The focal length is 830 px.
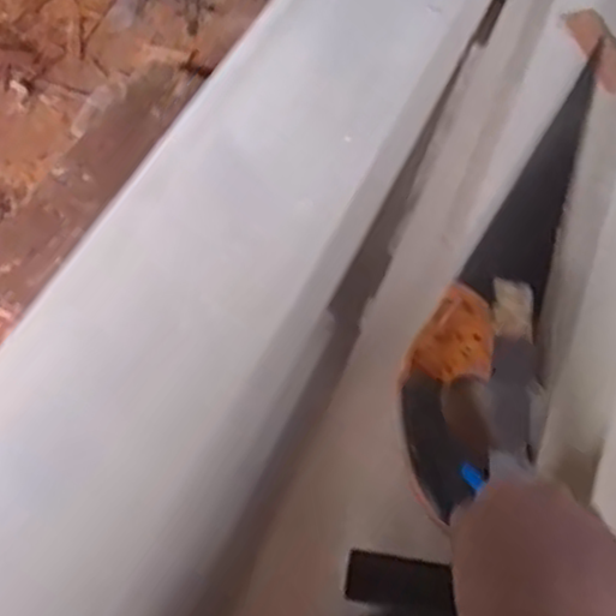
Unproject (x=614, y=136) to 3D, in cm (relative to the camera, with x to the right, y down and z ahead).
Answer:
(26.9, -15.1, 72.4)

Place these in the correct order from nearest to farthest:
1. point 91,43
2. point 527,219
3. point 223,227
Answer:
point 223,227, point 527,219, point 91,43

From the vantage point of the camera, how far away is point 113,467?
0.50 m

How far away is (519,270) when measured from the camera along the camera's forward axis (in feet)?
2.11

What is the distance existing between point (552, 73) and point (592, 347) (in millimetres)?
334

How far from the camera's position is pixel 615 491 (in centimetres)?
50.5

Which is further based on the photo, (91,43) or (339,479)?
(91,43)

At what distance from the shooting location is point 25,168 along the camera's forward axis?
6.225 feet

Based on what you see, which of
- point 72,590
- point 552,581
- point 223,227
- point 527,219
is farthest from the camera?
point 527,219

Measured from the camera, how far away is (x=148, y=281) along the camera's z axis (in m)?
0.57

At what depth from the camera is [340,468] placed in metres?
0.57

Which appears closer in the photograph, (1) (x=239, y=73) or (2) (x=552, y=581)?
(2) (x=552, y=581)

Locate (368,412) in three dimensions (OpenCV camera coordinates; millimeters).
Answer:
(42, 73, 587)

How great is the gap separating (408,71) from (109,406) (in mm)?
378

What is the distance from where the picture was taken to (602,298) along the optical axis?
60.1 centimetres

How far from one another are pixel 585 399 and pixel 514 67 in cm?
39.8

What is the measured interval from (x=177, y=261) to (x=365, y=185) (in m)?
0.16

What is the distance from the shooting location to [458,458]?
0.55m

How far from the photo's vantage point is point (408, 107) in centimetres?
69.2

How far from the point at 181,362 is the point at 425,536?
0.624 ft

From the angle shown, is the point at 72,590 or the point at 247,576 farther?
the point at 247,576

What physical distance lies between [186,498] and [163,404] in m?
0.06

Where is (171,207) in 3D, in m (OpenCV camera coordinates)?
(-0.100, -0.074, 0.612)
